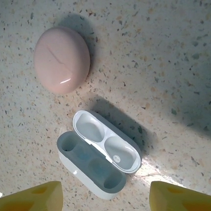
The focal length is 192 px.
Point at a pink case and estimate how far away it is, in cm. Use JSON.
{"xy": [62, 59], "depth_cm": 13.3}
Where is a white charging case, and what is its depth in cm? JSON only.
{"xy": [97, 163], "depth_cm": 13.9}
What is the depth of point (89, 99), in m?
0.154
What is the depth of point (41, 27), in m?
0.164
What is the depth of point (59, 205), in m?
0.088
